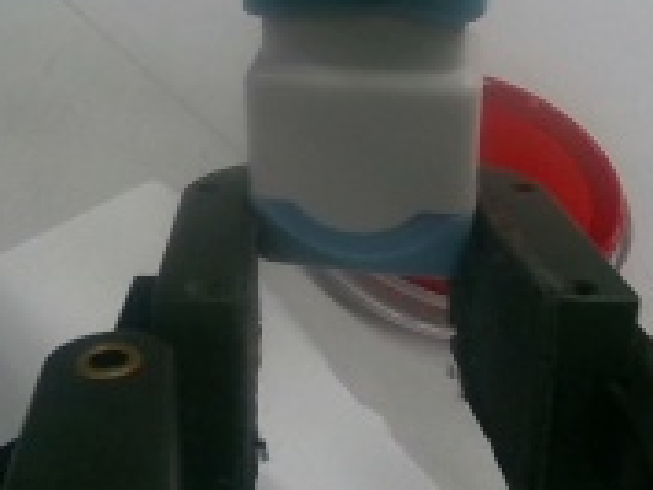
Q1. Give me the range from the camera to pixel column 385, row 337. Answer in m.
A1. 0.173 m.

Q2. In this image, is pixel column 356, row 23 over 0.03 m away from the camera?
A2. Yes.

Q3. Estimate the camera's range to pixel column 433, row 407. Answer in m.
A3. 0.164 m.

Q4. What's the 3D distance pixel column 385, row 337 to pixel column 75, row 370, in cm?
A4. 11.2 cm.

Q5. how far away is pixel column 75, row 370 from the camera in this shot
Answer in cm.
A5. 6.7 cm.

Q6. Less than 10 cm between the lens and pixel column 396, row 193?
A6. Yes.

